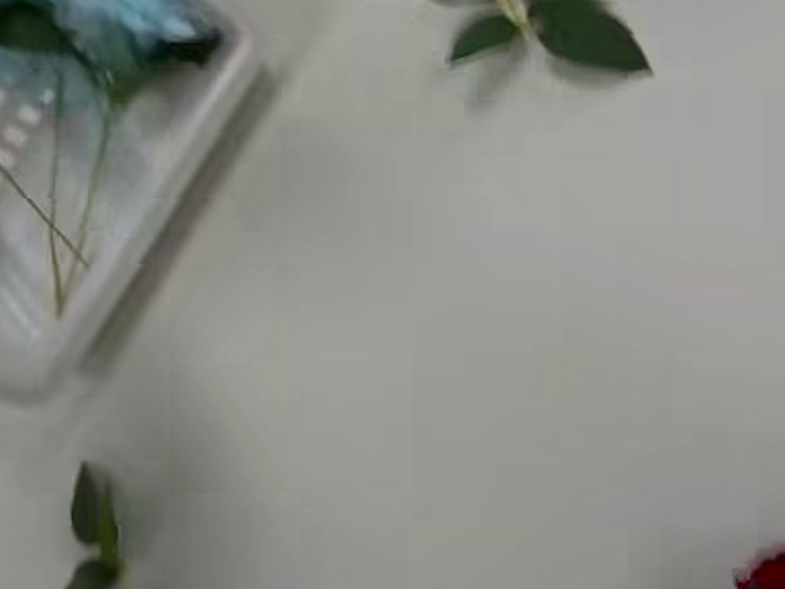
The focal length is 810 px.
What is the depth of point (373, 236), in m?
0.547
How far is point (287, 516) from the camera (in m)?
0.515
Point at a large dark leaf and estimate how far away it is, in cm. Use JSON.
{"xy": [491, 29], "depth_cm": 51.6}
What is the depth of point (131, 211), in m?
0.689
